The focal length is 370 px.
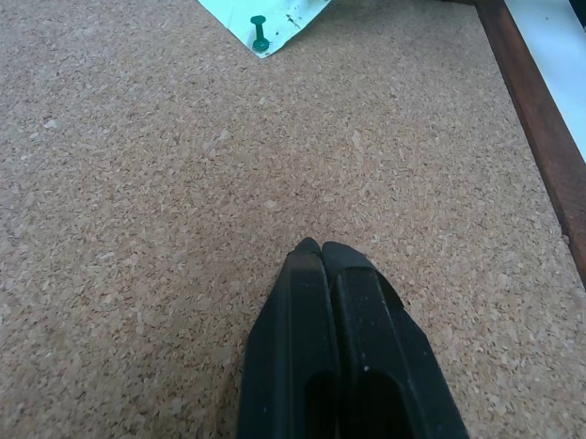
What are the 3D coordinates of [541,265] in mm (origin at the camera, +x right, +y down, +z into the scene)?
(77, 14, 114)

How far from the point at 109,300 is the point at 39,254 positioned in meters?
0.03

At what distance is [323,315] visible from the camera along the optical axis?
6.7 cm

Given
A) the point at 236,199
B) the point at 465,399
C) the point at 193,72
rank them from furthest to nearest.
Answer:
the point at 193,72, the point at 236,199, the point at 465,399

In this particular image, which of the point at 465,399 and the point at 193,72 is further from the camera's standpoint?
the point at 193,72

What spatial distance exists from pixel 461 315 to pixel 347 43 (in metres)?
0.14

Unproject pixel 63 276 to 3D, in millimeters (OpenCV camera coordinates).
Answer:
(-61, 15, 97)

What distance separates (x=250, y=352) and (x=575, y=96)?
19.9 centimetres

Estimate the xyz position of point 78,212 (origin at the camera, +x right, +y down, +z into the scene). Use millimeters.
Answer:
(-64, -2, 109)

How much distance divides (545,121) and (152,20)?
185 mm

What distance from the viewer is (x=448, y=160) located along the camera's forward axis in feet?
0.46

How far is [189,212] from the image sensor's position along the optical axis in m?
0.11

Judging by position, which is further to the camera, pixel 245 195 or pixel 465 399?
pixel 245 195

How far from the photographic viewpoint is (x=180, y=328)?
0.09 meters

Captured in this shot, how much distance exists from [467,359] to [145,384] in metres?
0.08

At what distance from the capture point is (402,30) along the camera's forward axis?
0.644 feet

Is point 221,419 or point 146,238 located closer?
point 221,419

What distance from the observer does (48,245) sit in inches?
4.03

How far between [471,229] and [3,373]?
0.13 m

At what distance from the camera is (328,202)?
4.76 inches

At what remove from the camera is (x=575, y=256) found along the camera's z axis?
11.7cm

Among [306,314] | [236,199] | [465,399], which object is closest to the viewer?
[306,314]

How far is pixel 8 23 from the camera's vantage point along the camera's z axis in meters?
0.17
